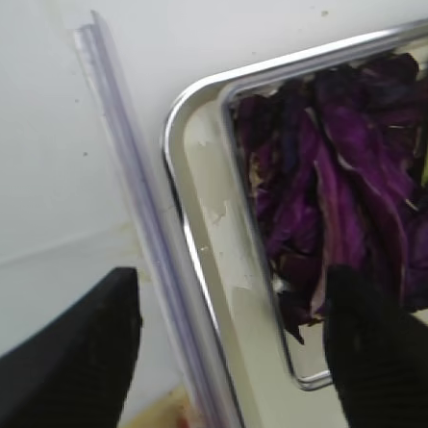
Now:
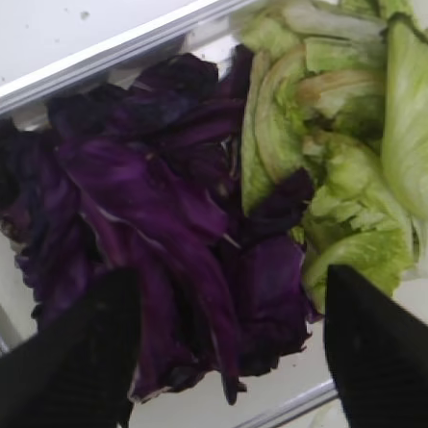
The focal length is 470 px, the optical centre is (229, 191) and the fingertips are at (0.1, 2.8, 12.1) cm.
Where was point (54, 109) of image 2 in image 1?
[319, 78]
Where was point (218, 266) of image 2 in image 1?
[401, 221]
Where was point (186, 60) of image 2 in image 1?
[403, 58]
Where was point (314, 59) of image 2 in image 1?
out of view
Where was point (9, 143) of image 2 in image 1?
[288, 98]
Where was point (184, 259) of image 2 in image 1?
[388, 208]
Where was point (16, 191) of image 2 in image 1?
[267, 138]
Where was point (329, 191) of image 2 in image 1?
out of view
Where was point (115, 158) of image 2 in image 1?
[352, 122]
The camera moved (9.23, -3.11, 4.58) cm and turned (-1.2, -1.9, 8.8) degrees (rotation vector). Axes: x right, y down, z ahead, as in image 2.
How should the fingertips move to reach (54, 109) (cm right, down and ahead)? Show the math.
Same point in image 1: (319, 78)
Lens distortion: small
Without the rotation = (319, 78) rotated by (1.2, 1.9, -8.8) degrees = (316, 53)
Disparity in x = 316 - 54 = 262 px
Pixels from centre = 316 - 229 = 87 px
Depth = (focal length * move right - pixels from centre * move ahead) / disparity = (470 * 9.23 - 87 * 4.58) / 262 = (4338.1 - 398.46) / 262 = 3939.64 / 262 = 15.0 cm
Right of the camera = (x - centre x) * depth / focal length = (54 - 229) * 15.0 / 470 = -5.6 cm
Down from the camera = (y - centre y) * depth / focal length = (109 - 191) * 15.0 / 470 = -2.6 cm
Offset = (right, down, depth) - fingertips = (-5.6, -2.6, 15.0) - (0.1, 2.8, 12.1) = (-5.7, -5.4, 2.9) cm
Between the fingers? no
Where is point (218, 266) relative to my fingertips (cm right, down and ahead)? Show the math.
Same point in image 1: (401, 221)
Lens distortion: small
Without the rotation = (401, 221) rotated by (1.2, 1.9, -8.8) degrees = (421, 183)
Disparity in x = 421 - 218 = 203 px
Pixels from centre = 421 - 229 = 192 px
Depth = (focal length * move right - pixels from centre * move ahead) / disparity = (470 * 9.23 - 192 * 4.58) / 203 = (4338.1 - 879.36) / 203 = 3458.74 / 203 = 17.0 cm
Right of the camera = (x - centre x) * depth / focal length = (218 - 229) * 17.0 / 470 = -0.4 cm
Down from the camera = (y - centre y) * depth / focal length = (266 - 191) * 17.0 / 470 = 2.7 cm
Offset = (right, down, depth) - fingertips = (-0.4, 2.7, 17.0) - (0.1, 2.8, 12.1) = (-0.5, -0.1, 4.9) cm
Between the fingers? no
